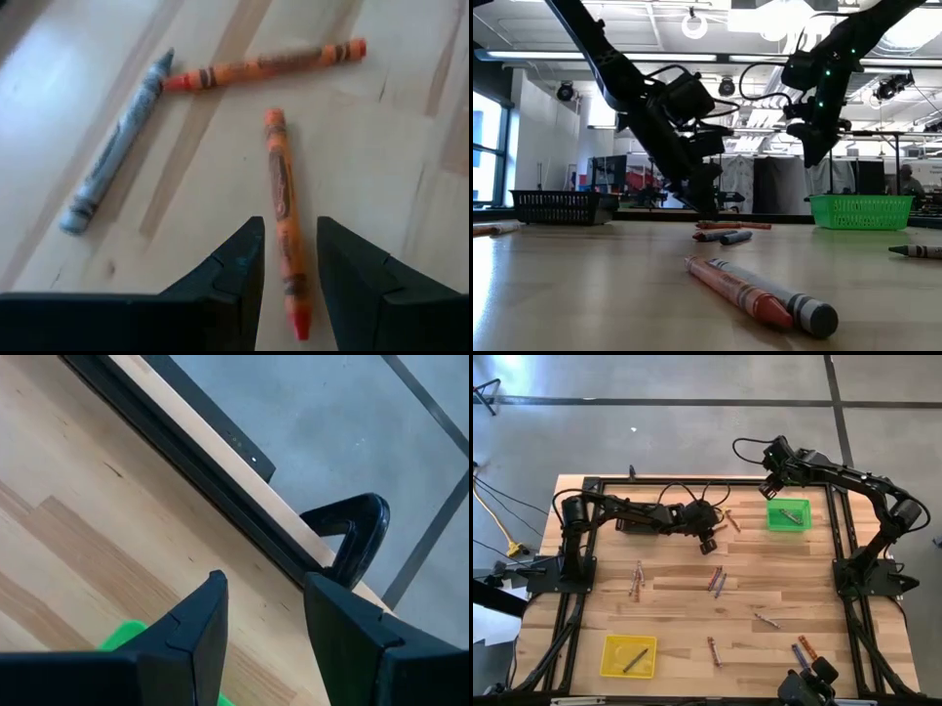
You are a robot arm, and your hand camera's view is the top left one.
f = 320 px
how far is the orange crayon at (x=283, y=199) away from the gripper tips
1.6 cm
